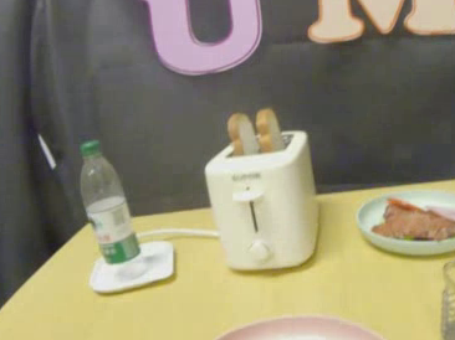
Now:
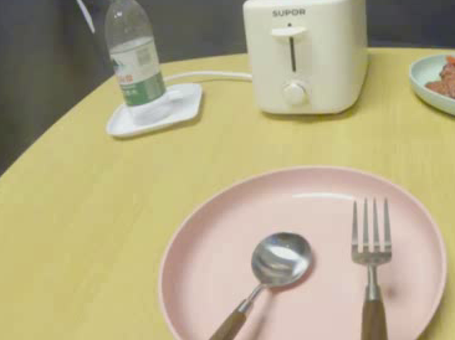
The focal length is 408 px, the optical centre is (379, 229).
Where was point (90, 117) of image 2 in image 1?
[70, 271]
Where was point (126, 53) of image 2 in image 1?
[102, 213]
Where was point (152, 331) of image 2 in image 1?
out of view
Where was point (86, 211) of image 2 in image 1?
out of view
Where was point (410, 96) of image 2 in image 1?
[360, 241]
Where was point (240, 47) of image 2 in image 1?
[204, 204]
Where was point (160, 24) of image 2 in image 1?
[124, 176]
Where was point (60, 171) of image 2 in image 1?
[53, 319]
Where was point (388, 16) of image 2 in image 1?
[331, 157]
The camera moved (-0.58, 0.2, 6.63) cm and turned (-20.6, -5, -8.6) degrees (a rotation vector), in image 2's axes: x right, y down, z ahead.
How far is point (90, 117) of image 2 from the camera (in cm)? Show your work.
In image 1: (70, 271)
Lens distortion: too large to triangulate
Depth: about 54.0 cm
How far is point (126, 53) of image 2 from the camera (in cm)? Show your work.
In image 1: (102, 213)
Lens distortion: too large to triangulate
Depth: about 39.7 cm
